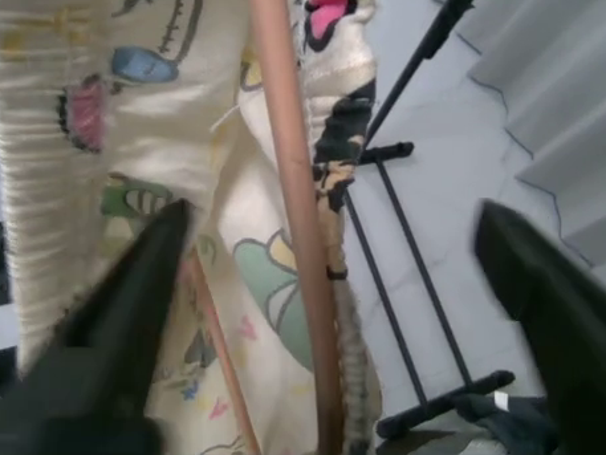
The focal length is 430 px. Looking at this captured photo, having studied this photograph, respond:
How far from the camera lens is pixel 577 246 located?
132.1 centimetres

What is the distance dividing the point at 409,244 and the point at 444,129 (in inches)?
17.93

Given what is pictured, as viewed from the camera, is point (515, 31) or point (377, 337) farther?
point (515, 31)

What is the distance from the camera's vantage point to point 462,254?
126.5 centimetres

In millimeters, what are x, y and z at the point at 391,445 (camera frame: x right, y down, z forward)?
(207, 509, 999)

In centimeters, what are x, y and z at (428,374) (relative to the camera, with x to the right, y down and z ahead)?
(32.6, 38.1, 110.9)

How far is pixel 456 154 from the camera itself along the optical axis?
4.594 ft

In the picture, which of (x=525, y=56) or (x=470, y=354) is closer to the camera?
(x=470, y=354)

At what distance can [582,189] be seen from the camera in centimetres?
129.6

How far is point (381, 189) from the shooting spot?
128.4 centimetres

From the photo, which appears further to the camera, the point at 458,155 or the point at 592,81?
the point at 458,155

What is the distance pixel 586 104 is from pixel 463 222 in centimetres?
47.7

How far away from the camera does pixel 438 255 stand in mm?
1249

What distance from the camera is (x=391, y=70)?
145.9 cm

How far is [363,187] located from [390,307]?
0.358 metres

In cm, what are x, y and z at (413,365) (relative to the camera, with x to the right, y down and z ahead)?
(28.4, 35.7, 110.9)

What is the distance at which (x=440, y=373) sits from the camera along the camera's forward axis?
1.117 metres

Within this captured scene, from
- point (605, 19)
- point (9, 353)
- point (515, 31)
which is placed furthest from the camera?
point (515, 31)

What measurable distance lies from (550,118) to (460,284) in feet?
1.991

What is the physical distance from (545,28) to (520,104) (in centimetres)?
23.7

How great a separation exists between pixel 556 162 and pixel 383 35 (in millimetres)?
720

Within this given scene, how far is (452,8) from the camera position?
77.8 cm

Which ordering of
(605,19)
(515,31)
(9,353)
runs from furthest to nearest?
1. (515,31)
2. (605,19)
3. (9,353)
